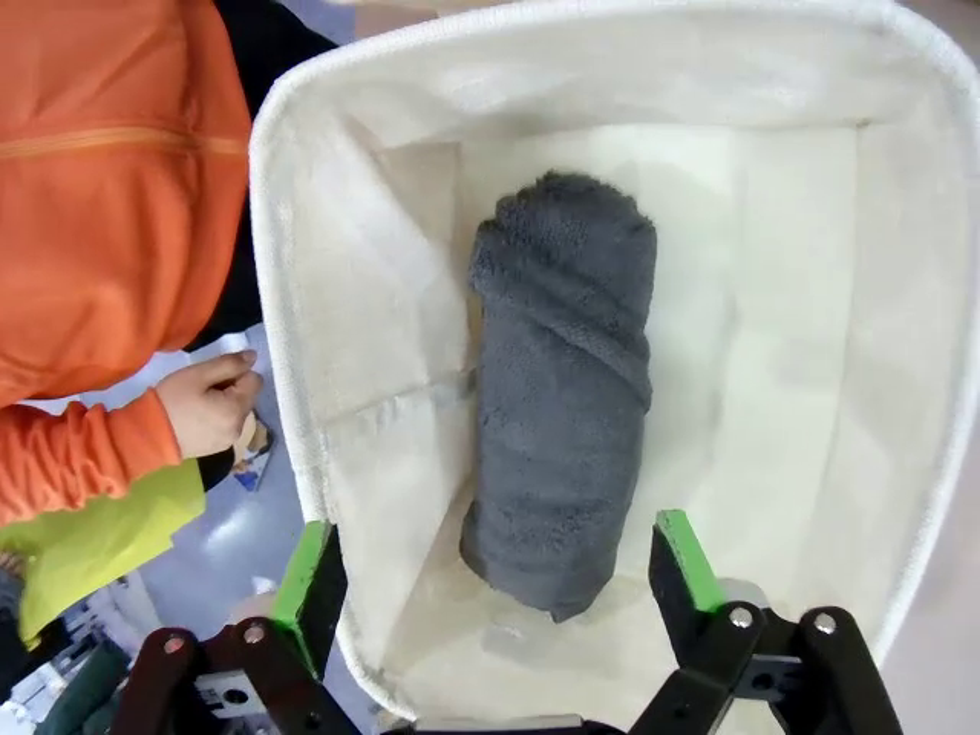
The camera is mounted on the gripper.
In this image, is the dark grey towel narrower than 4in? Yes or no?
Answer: Yes
